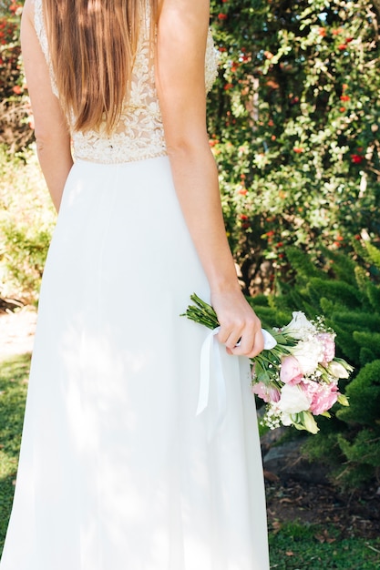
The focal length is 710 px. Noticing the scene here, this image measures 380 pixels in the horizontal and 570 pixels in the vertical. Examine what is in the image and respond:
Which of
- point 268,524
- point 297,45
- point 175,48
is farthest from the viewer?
point 297,45

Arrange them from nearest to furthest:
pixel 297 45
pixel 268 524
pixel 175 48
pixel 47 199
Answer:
pixel 175 48 → pixel 268 524 → pixel 297 45 → pixel 47 199

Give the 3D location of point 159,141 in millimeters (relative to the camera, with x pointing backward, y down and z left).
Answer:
(-1823, -367, 77)

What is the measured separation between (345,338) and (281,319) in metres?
0.36

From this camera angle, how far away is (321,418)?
3.28 metres

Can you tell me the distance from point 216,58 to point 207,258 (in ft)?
1.75

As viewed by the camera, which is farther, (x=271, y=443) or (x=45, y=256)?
(x=45, y=256)

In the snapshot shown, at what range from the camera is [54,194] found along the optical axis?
86.2 inches

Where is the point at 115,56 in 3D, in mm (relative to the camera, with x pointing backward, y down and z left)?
(-1670, -534, 175)

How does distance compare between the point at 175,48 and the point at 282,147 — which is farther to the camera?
the point at 282,147

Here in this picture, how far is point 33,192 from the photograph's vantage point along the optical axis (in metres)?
7.07

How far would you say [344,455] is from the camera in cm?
331

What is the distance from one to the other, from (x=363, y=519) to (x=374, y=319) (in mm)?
943

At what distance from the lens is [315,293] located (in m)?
3.78

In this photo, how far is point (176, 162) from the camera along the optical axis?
1.73m

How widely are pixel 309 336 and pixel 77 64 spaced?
878mm

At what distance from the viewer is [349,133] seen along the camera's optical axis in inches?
207

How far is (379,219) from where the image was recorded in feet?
16.3

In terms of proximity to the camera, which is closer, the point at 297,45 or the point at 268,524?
the point at 268,524

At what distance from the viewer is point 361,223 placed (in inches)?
200

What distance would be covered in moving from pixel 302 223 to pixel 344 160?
607 millimetres

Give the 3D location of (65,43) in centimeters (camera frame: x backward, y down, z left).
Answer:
(-174, -59, 30)

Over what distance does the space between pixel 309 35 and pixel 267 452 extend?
299 cm
